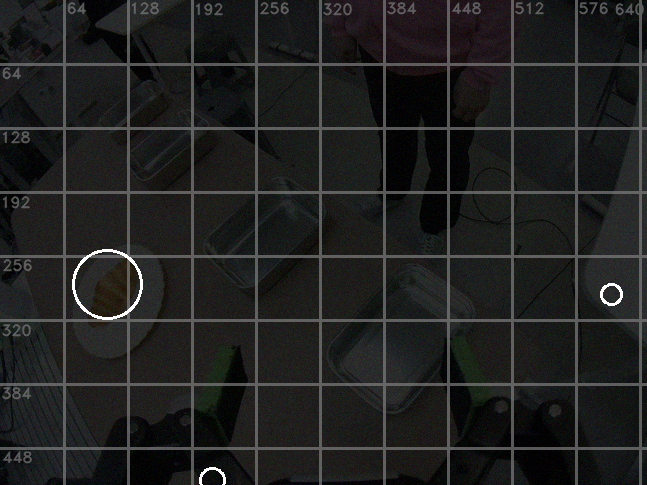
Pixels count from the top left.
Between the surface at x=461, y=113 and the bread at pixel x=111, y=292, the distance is 85.8 centimeters.
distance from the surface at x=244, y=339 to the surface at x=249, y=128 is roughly 131.1 centimeters
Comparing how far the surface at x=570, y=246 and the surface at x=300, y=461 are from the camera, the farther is the surface at x=570, y=246.
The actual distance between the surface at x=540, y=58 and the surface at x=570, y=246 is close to 158.1 centimeters.
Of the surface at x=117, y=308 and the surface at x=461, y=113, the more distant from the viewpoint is the surface at x=461, y=113.
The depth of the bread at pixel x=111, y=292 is 57.0 centimeters.
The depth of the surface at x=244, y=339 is 53.6 centimeters.
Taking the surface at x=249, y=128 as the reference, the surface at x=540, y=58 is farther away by 44.7 centimeters.
